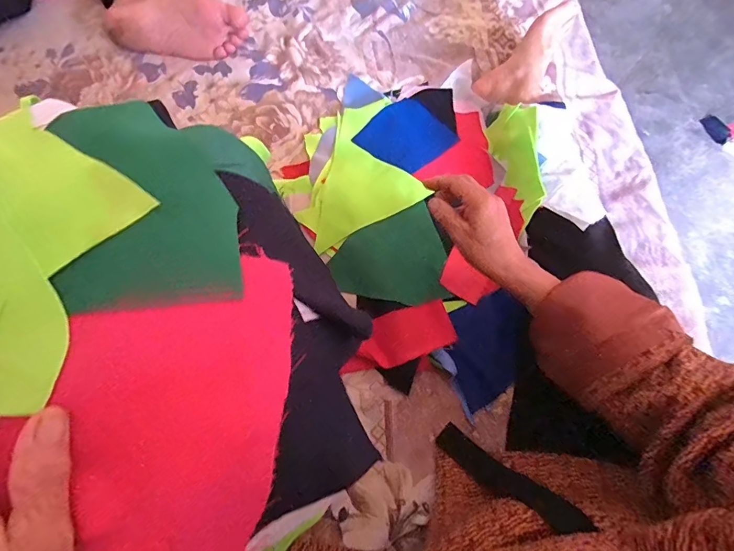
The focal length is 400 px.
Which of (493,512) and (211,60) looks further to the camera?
(211,60)

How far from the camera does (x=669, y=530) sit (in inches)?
9.66

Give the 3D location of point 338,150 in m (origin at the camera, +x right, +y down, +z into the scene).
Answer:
(-0.042, -0.189, 0.608)

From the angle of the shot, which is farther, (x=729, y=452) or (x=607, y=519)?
(x=607, y=519)

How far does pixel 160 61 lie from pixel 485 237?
62.1 centimetres

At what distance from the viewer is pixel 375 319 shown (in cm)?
52.0

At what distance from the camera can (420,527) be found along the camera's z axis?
468mm

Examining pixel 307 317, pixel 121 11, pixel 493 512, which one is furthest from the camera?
pixel 121 11

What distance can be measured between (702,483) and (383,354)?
320 mm

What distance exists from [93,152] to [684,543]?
1.378ft

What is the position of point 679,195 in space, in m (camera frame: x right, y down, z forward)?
(0.974, -0.250, 1.249)

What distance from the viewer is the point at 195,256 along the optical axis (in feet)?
0.750

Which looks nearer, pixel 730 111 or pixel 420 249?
pixel 420 249

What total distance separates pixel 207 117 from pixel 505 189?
0.479 m

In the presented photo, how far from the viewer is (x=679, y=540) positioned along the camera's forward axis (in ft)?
0.778

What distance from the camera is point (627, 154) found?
62.8 centimetres

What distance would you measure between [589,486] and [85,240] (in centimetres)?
44.6

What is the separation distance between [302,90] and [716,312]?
1.251 metres

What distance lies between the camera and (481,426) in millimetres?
494

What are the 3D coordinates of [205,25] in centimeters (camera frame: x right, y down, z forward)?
(-26.3, -40.7, 65.2)

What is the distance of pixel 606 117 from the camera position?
2.118 feet

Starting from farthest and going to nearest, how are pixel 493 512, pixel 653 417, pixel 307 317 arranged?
pixel 493 512
pixel 653 417
pixel 307 317

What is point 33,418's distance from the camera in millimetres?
181
